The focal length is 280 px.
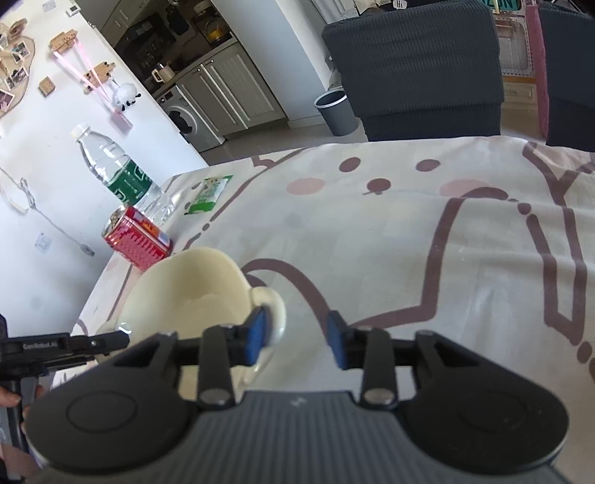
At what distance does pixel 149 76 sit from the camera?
217.7 cm

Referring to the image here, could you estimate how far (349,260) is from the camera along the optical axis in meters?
0.23

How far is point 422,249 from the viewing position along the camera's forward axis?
0.20 m

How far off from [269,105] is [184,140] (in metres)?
1.30

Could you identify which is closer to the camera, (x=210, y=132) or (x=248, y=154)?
(x=248, y=154)

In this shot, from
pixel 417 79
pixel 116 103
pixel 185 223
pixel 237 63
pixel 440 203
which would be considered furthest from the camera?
pixel 237 63

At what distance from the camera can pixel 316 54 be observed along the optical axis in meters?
1.57

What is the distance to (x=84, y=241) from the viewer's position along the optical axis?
28.75 inches

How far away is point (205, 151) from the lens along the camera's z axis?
2677mm

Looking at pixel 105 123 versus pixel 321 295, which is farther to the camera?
pixel 105 123

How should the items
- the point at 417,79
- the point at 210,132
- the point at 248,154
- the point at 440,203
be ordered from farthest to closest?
the point at 210,132, the point at 248,154, the point at 417,79, the point at 440,203

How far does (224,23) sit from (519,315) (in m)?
2.26

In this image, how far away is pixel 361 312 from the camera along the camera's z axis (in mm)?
197

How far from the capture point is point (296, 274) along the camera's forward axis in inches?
9.69

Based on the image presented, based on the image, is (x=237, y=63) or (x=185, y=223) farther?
(x=237, y=63)

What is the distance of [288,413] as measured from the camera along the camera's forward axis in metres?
0.05

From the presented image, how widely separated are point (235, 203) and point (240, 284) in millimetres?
212

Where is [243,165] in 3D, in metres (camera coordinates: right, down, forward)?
(-0.086, -0.138, 0.418)

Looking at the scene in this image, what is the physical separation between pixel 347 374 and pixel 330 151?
263 millimetres

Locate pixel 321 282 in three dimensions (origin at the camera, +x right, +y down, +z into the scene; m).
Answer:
(0.019, 0.024, 0.230)

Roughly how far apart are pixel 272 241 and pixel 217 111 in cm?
246.8

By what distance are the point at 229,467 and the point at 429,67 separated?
664 millimetres

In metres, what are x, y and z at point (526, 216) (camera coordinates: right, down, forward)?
(0.185, -0.029, 0.165)
